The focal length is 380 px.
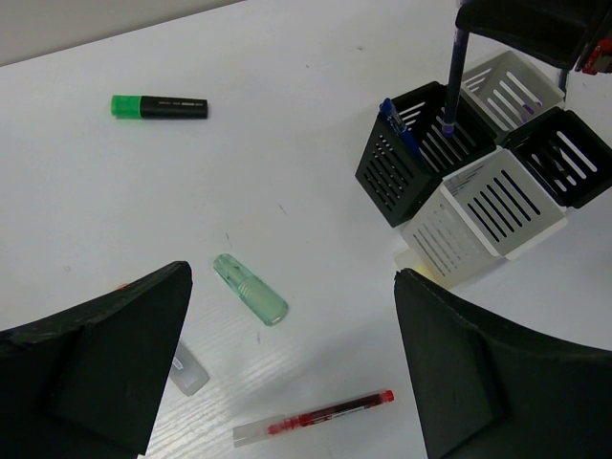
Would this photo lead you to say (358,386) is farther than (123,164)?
No

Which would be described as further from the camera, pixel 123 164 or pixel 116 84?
pixel 116 84

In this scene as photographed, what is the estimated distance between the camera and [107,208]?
38.3 centimetres

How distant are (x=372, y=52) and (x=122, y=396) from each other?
0.515 metres

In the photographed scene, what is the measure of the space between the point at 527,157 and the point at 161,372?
0.420 meters

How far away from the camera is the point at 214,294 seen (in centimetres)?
35.8

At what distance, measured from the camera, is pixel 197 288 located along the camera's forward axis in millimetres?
359

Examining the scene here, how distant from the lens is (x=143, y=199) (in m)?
0.391

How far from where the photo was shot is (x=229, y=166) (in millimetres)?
415

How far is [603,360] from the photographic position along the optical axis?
4.7 cm

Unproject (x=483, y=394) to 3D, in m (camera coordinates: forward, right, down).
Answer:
(0.075, 0.036, 0.033)

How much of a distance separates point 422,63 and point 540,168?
214 mm

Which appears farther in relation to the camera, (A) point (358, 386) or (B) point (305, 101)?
(B) point (305, 101)

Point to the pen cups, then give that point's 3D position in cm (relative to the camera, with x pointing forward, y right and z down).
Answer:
(478, 207), at (38.5, 17.8, -2.7)

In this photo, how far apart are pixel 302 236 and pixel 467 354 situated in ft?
1.014

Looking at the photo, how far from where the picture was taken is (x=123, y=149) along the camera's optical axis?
0.412 m

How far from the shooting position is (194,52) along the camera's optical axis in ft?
1.565

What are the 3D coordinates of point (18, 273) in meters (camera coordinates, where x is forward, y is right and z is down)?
(0.350, -0.271, 0.038)
